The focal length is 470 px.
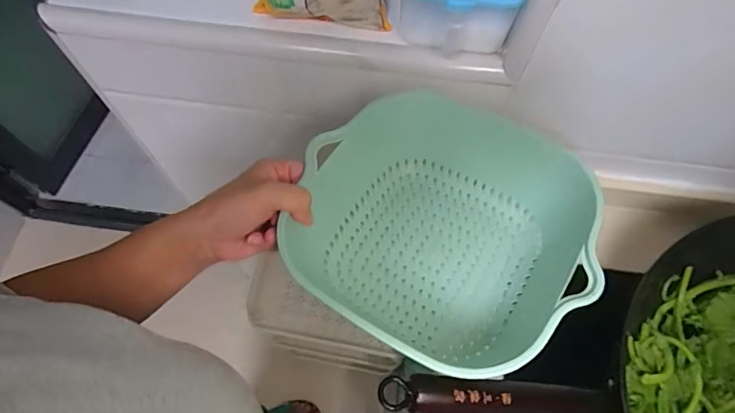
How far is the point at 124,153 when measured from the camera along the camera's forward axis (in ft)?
5.758

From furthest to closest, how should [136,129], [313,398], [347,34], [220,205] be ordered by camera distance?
[313,398]
[136,129]
[347,34]
[220,205]

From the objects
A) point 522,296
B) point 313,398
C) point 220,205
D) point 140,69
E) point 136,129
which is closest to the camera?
point 220,205

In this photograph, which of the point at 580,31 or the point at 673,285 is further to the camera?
the point at 673,285

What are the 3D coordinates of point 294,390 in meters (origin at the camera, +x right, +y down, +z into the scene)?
(-0.207, 0.523, 1.319)

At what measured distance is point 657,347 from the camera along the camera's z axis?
0.470m

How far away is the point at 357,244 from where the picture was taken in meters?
0.445

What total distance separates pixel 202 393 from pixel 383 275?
0.195 meters

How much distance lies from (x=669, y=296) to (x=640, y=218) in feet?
0.618

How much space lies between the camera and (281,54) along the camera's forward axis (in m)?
0.492

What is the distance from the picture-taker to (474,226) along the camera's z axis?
0.448 meters

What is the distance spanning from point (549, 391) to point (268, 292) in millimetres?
604

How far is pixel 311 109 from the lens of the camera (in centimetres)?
58.6

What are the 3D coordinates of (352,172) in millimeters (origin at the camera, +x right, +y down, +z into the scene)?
(-15, -34, 462)

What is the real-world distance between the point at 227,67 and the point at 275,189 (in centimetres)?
24.3

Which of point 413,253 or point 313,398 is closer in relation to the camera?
point 413,253

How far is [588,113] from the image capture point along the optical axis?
1.737 ft

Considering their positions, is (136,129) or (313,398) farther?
(313,398)

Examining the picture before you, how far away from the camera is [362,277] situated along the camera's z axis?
42.5 centimetres

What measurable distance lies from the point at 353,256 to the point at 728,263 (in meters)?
0.401

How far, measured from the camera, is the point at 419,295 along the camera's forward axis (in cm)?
41.5

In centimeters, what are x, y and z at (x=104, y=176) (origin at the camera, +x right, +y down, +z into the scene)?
(-100.8, -11.7, 178.4)
